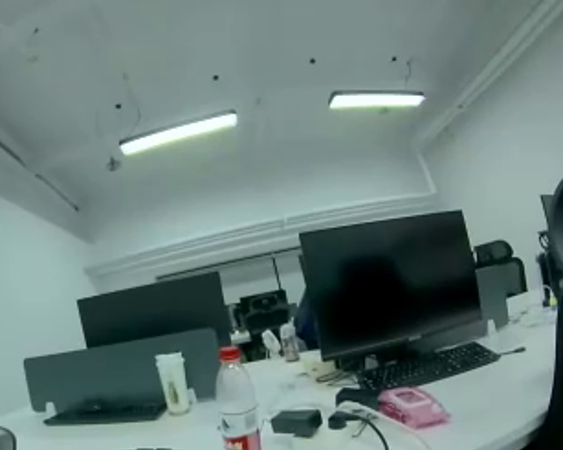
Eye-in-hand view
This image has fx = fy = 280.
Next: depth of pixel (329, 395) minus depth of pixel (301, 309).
-0.87 m
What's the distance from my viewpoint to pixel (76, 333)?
2.13 m
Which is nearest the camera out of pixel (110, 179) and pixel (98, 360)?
pixel (98, 360)
